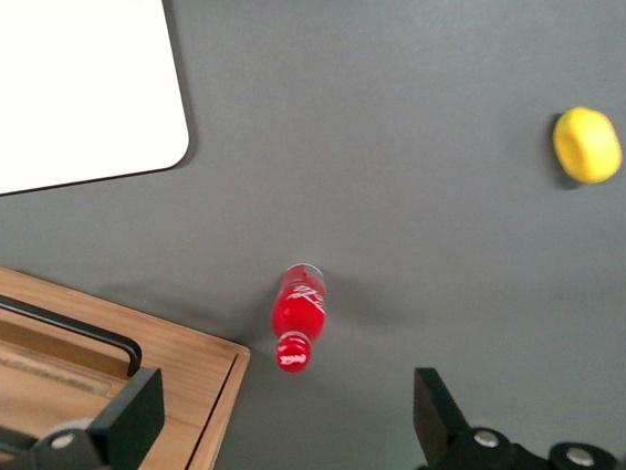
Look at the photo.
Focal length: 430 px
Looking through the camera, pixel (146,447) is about 12.6 cm away.
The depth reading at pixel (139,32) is 46.1 cm.
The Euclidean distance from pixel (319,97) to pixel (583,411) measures 52.4 cm.
